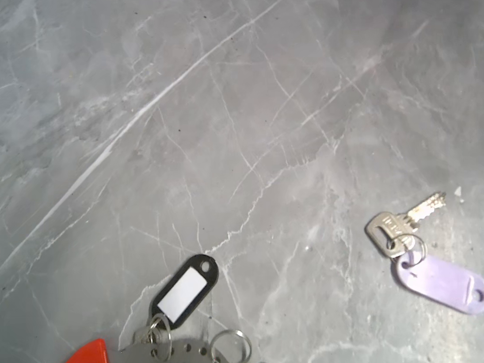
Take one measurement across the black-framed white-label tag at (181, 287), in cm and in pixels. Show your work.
Physical span ≈ 2.2 cm
Edges: (171, 278), (199, 302)
Apparent span = √((199 - 171)² + (302 - 278)²) = 37 px
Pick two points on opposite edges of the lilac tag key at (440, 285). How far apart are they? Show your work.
Physical span ≈ 2.2 cm
Edges: (435, 300), (450, 263)
Apparent span = √((450 - 435)² + (300 - 263)²) = 40 px
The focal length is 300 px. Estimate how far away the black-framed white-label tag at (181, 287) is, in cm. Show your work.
Distance from the camera = focal length · physical span / apparent span = 300 · 2.2 / 37 = 17.8 cm
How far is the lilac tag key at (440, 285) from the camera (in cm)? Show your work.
Distance from the camera = focal length · physical span / apparent span = 300 · 2.2 / 40 = 16.5 cm
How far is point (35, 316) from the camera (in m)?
0.189
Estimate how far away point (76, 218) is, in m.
0.206
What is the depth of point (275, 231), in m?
0.187
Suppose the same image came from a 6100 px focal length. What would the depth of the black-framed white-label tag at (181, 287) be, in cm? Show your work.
Distance from the camera = focal length · physical span / apparent span = 6100 · 2.2 / 37 = 362.7 cm
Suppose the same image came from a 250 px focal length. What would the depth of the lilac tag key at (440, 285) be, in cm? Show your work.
Distance from the camera = focal length · physical span / apparent span = 250 · 2.2 / 40 = 13.8 cm
